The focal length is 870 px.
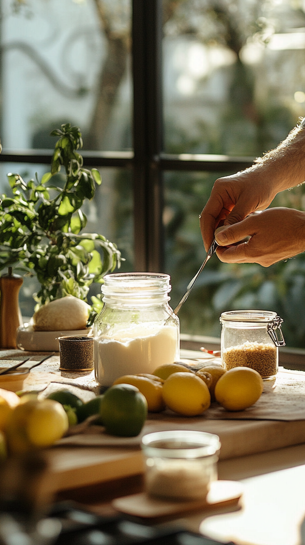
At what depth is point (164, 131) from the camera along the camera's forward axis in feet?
10.9

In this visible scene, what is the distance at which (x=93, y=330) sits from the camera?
1612 mm

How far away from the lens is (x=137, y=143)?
10.9 feet

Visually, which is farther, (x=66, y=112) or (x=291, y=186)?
(x=66, y=112)

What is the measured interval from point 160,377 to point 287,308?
1.78 metres

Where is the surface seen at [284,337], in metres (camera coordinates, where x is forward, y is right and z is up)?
(3.09, 0.47, -0.23)

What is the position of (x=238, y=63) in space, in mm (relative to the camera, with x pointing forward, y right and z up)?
(3115, 309, 753)

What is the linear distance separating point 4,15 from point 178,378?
110 inches

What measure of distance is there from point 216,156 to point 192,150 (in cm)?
12

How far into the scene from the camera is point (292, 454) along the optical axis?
1.20 m

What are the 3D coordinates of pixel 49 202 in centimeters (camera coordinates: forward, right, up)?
(220, -26, 18)

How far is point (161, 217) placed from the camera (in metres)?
3.33

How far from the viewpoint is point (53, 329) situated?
1918mm

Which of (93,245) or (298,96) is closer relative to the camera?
(93,245)

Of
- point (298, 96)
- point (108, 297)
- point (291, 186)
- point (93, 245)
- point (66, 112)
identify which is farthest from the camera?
point (66, 112)

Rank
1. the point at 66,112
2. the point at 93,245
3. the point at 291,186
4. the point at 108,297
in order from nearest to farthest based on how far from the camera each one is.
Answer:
the point at 108,297
the point at 291,186
the point at 93,245
the point at 66,112

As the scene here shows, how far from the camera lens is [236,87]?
3.13 m

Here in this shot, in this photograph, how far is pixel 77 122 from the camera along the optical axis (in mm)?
3524

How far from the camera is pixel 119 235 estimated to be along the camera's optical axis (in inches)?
135

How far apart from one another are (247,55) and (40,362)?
5.66ft

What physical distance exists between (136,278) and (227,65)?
1.75m

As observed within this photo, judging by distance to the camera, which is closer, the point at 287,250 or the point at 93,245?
the point at 287,250

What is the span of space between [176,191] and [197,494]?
242 cm
